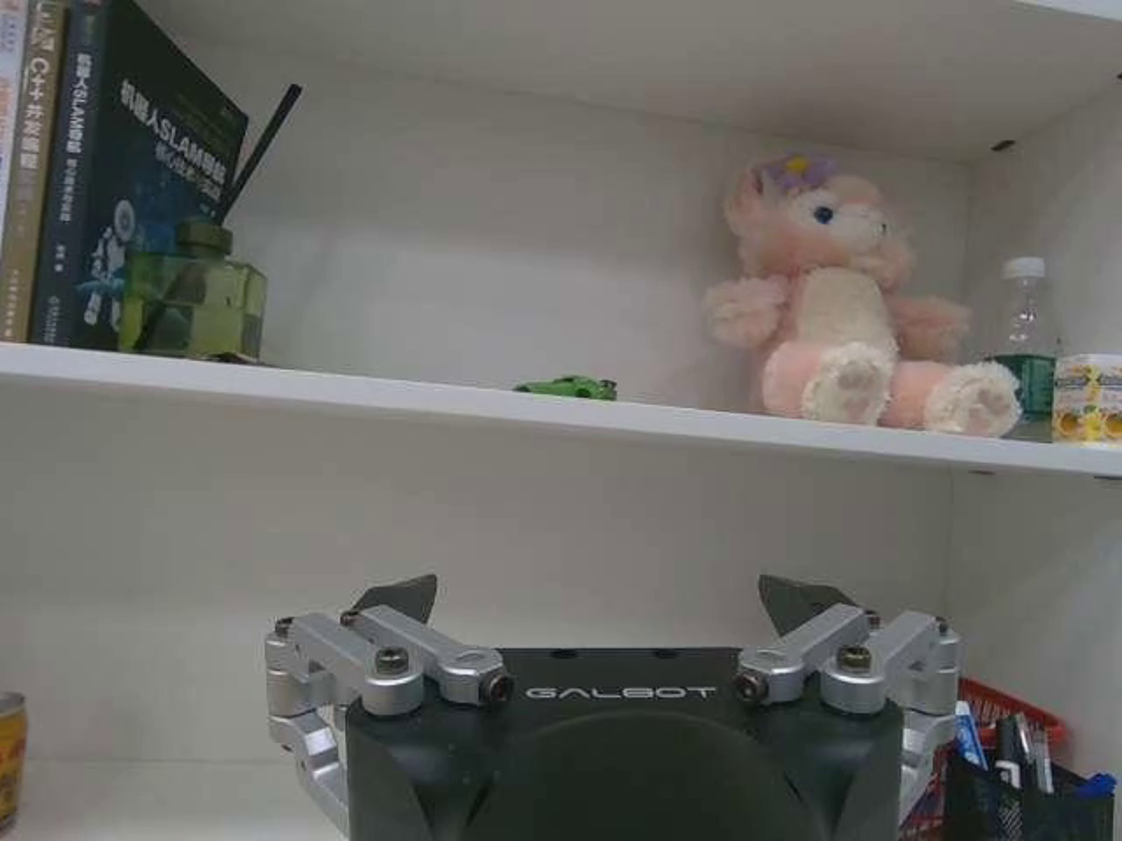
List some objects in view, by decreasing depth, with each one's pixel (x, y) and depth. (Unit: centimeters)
1. clear plastic bottle: [1024, 337], 61.8 cm
2. pink plush toy: [824, 261], 61.2 cm
3. yellow and white cup: [1087, 393], 55.1 cm
4. green glass bottle: [195, 300], 52.6 cm
5. pen: [1040, 742], 52.5 cm
6. green toy car: [575, 386], 52.3 cm
7. book: [146, 142], 51.8 cm
8. pen: [1026, 757], 51.6 cm

